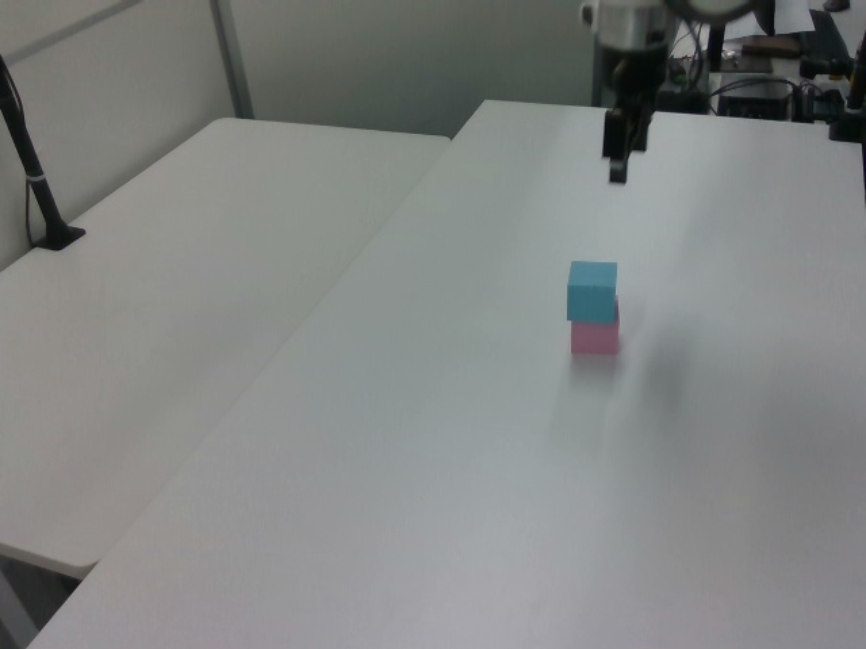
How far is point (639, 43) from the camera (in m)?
0.923
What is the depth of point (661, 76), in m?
0.963
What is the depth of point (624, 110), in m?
0.973
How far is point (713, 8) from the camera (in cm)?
79.5
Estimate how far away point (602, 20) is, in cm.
93.6
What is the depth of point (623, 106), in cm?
98.1
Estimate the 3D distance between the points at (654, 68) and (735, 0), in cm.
16.8
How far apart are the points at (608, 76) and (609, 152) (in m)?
0.088
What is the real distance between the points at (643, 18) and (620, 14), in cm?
2.5
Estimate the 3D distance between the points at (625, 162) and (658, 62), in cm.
12.2
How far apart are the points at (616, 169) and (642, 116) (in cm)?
6.8
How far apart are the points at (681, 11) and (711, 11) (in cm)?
3.3
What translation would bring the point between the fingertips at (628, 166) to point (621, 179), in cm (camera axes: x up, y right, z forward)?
-2.4, -1.9, -4.5
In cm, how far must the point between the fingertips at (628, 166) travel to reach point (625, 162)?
6.0
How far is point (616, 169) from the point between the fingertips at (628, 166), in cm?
6.2
